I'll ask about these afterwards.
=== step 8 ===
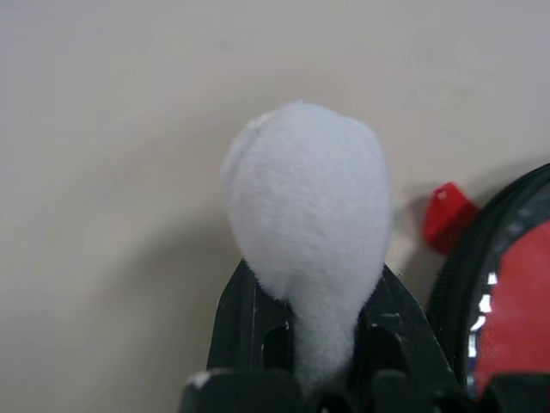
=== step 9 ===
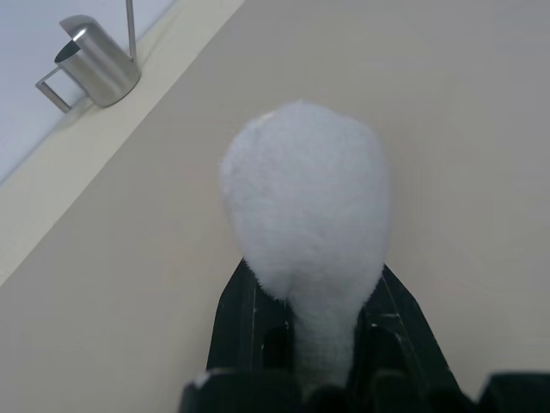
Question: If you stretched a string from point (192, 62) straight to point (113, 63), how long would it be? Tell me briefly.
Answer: Around 134 mm, point to point.

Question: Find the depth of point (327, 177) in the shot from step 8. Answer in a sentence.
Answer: The depth is 61 mm.

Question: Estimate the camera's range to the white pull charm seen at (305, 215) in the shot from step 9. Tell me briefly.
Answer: Maybe 60 mm.

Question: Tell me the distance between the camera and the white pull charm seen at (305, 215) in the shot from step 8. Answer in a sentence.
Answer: I'd say 59 mm.

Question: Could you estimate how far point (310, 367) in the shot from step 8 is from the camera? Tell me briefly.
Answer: Somewhere near 64 mm.

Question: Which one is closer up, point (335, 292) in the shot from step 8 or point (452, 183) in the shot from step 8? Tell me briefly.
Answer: Closer: point (335, 292) in the shot from step 8

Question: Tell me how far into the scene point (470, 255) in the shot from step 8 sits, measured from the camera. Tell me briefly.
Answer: Approximately 114 mm.

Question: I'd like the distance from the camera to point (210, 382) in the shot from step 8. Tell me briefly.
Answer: Around 50 mm.

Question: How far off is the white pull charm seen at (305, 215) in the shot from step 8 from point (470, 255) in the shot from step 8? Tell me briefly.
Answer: About 84 mm, straight-line.

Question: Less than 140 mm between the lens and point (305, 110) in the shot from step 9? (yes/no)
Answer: yes

